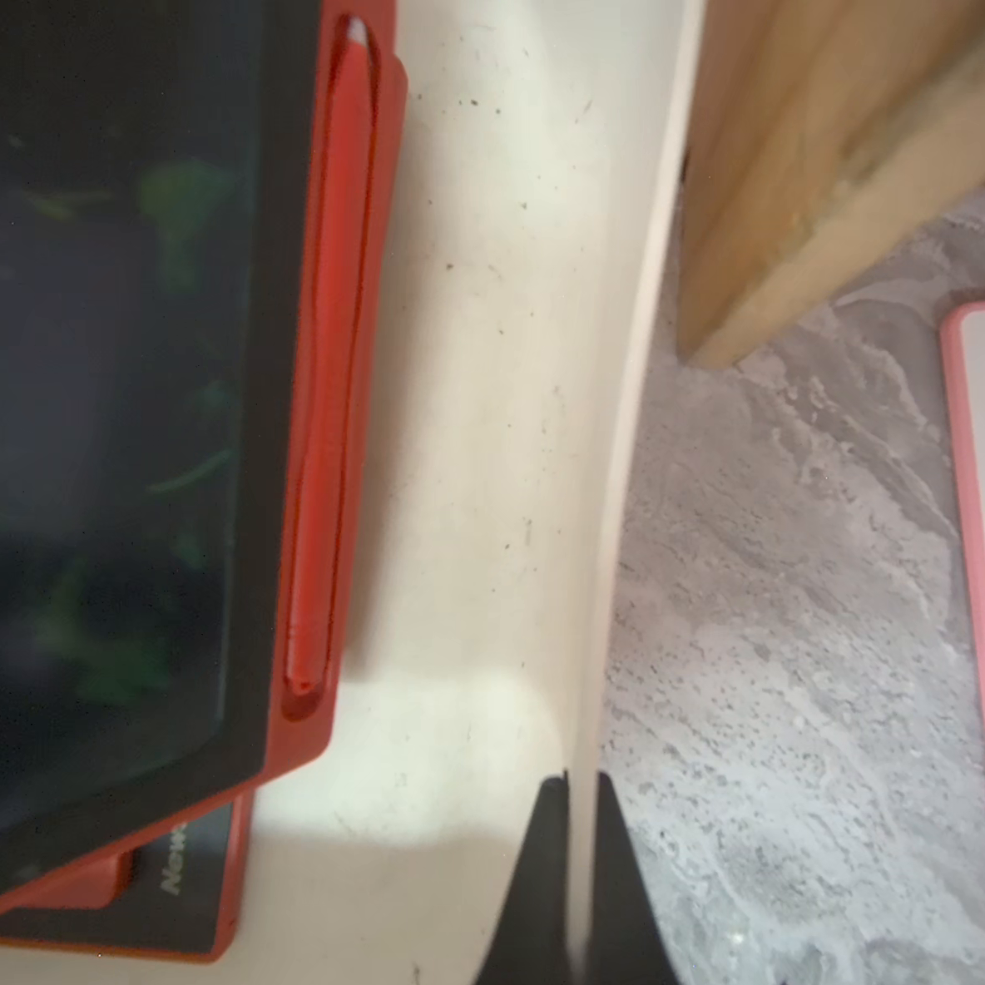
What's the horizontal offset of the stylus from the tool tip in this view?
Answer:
4.9 centimetres to the left
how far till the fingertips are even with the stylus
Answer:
2.0 centimetres
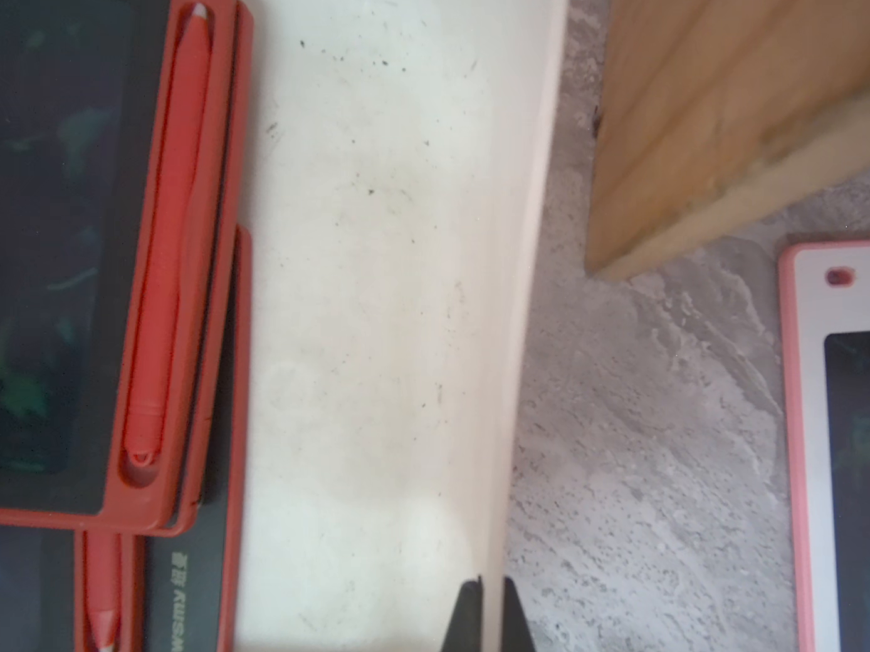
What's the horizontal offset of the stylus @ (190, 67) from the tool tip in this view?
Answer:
7.8 centimetres to the left
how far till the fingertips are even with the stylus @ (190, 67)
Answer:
6.9 centimetres
